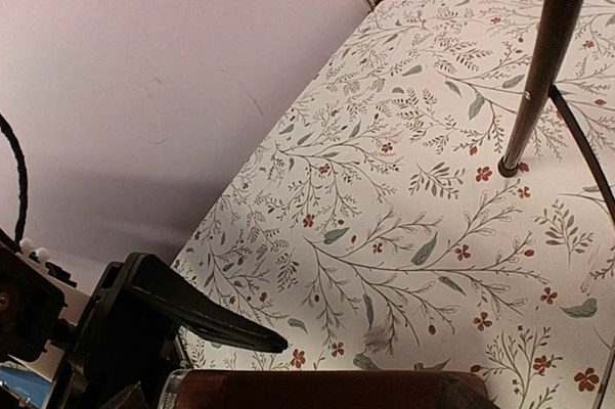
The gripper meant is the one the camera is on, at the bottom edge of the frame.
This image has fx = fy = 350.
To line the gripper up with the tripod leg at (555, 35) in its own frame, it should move 9 cm to the right and 11 cm up.
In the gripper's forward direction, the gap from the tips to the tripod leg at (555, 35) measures 4 cm.
